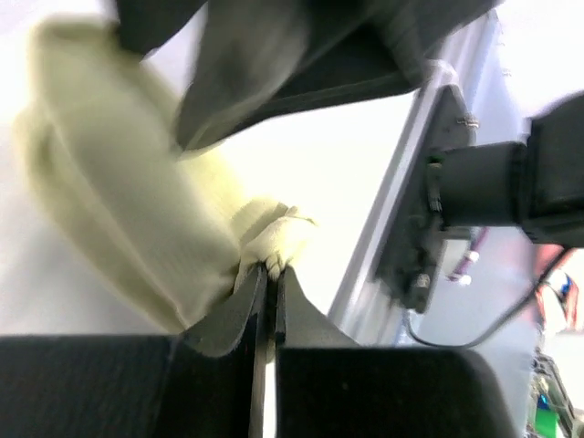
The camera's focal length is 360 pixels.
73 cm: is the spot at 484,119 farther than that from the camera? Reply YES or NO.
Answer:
NO
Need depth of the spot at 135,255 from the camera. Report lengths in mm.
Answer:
Its depth is about 119 mm.
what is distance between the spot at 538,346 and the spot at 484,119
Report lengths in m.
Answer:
~0.428 m
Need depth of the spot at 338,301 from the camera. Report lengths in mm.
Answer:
Somewhere near 215 mm.
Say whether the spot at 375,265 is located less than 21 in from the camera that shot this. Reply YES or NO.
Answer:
YES
